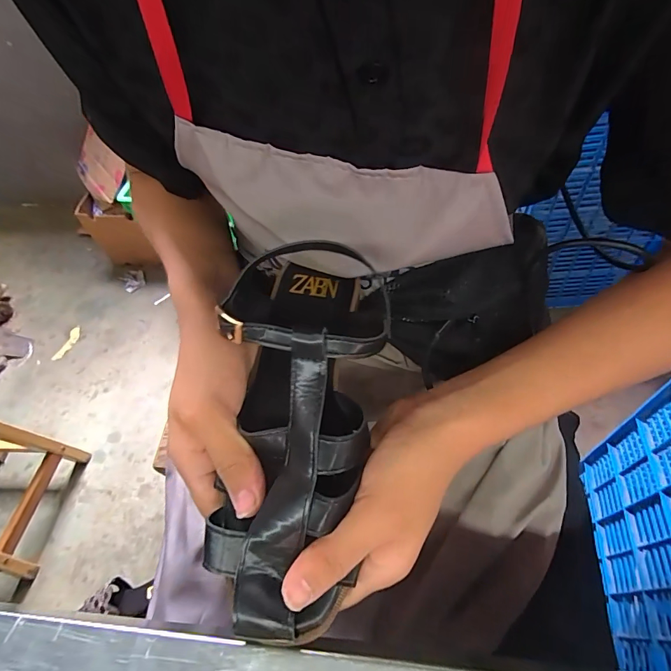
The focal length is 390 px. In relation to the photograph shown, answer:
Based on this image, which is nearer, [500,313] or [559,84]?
[559,84]

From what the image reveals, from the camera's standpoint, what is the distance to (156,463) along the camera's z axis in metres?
0.509

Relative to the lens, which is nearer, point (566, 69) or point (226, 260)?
point (566, 69)

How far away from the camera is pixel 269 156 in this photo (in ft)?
0.786

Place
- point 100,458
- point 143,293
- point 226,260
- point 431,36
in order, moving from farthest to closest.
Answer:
point 143,293 → point 100,458 → point 226,260 → point 431,36

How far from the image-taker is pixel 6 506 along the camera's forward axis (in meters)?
1.084

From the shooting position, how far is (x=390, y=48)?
0.548 feet

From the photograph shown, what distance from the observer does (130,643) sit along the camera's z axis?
0.211 meters

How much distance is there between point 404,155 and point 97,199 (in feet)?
5.091

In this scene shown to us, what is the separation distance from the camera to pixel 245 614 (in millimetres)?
198

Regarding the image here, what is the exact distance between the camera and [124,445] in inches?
45.39

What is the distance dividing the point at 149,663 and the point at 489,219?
30.3 cm

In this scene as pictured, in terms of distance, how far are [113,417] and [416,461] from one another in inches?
48.25

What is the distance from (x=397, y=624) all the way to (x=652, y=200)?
0.378 metres

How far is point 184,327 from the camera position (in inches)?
10.56

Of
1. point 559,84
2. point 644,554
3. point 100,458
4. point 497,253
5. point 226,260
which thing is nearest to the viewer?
point 559,84

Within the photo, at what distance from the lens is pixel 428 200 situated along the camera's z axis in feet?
0.767

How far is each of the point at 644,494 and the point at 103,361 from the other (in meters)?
1.452

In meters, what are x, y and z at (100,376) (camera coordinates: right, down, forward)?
(-0.733, 0.126, 1.290)

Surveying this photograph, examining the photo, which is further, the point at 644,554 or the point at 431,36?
the point at 644,554

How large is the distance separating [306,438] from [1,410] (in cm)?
140.8

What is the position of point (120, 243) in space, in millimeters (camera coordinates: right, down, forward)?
(-812, -354, 1545)

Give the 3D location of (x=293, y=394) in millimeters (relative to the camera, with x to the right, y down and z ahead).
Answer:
(-23, 33, 226)
